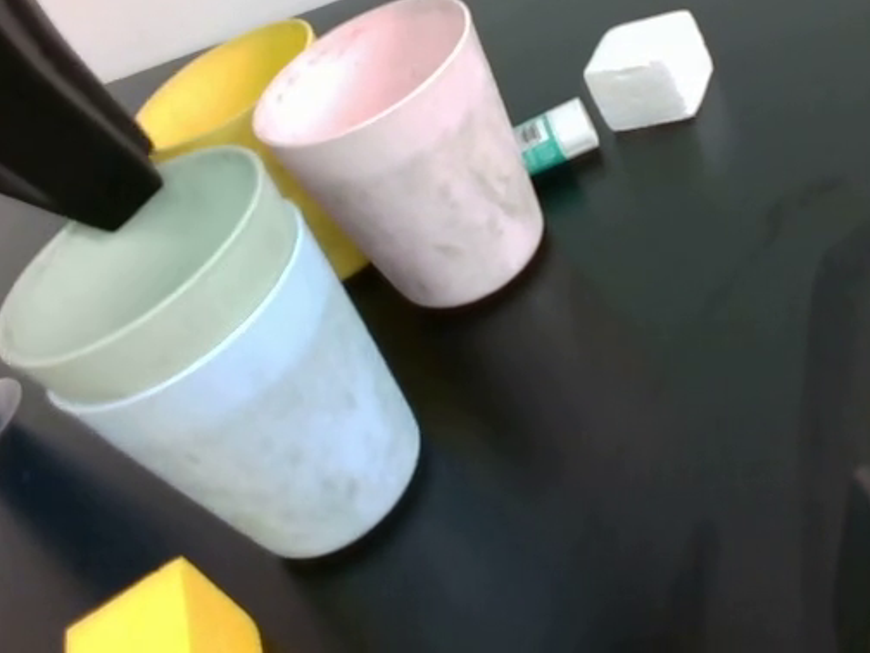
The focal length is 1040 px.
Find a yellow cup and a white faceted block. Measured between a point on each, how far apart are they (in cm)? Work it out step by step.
Yellow cup: at (202, 107), depth: about 42.8 cm
White faceted block: at (648, 75), depth: about 40.4 cm
Gap across the image: about 17.9 cm
Depth gap = 42.8 - 40.4 = 2.4 cm
Straight-line distance = sqrt(gap across the image^2 + depth gap^2) = sqrt(17.9^2 + 2.4^2) = 18.1 cm
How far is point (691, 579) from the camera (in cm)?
26.0
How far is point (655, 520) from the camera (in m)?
0.28
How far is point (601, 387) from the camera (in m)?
0.32
